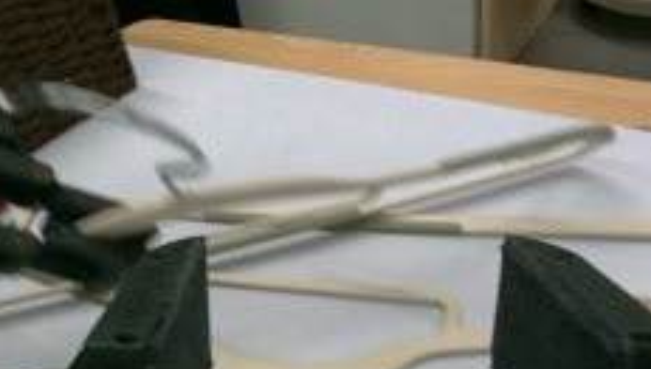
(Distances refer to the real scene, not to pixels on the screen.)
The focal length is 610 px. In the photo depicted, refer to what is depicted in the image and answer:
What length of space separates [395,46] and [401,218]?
1395mm

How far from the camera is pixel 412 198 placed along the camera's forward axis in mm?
352

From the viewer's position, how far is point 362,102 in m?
0.446

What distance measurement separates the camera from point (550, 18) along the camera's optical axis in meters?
1.904

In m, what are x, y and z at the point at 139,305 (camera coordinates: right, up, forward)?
(-0.024, -0.016, 0.078)

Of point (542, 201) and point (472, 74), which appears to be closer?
point (542, 201)

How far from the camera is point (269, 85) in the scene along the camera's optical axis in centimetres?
49.0

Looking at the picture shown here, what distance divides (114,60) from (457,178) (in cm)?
29.9

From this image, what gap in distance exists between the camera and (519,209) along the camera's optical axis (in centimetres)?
33.1

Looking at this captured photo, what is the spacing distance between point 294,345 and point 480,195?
0.138 meters

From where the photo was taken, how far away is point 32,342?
0.302 meters

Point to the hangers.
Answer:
(491, 229)

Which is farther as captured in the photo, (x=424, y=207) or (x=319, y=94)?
(x=319, y=94)

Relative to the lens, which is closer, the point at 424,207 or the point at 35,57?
the point at 424,207

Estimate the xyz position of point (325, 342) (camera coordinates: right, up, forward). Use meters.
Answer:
(0.000, -0.073, 0.277)

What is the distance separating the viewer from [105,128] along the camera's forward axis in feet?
1.560

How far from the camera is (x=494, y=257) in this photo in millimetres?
305

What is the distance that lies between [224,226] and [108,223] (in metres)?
0.134
